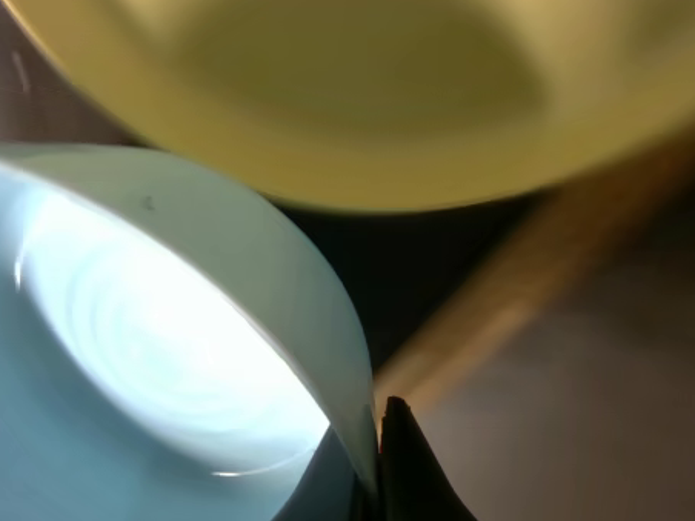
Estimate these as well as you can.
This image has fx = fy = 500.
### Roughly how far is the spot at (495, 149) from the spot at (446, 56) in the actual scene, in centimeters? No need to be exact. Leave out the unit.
2

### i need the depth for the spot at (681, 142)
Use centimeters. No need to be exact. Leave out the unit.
10

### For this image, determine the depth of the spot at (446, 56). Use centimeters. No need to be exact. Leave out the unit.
11

